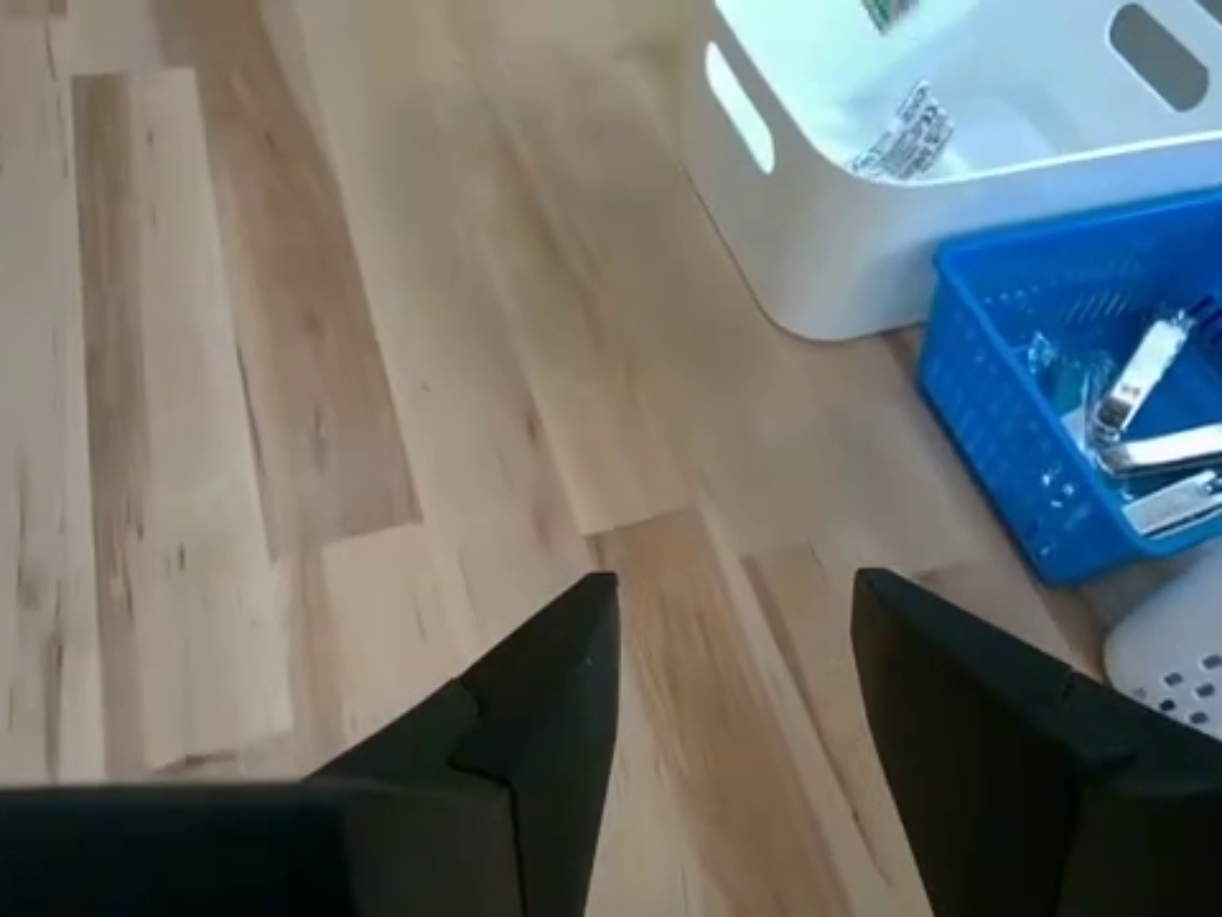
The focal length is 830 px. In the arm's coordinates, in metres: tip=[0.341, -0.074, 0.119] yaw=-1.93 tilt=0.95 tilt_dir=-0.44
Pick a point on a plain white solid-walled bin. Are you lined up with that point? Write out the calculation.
Plain white solid-walled bin: pixel (838, 291)
Where the gripper would land if lowered vertically: (658, 801)
Error right in the picture ≈ 0.056 m
Error up in the picture ≈ 0.159 m
Picture right, in the arm's axes = (cos(yaw), sin(yaw)) = (cos(-1.93), sin(-1.93)) = (-0.352, -0.936)
Picture up, in the arm's axes = (-sin(yaw), cos(yaw)) = (0.936, -0.352)
Move = error right * picture right + error up * picture up = 0.056 * (-0.352, -0.936) + 0.159 * (0.936, -0.352) = (0.129, -0.108) m
Goal = tip + move = (0.341, -0.074) + (0.129, -0.108) = (0.470, -0.182) m
Length of the move = sqrt(0.129^2 + (-0.108)^2) = 0.168 m
Lined up (within 0.02 m)? 0.168 >= 0.02, so no
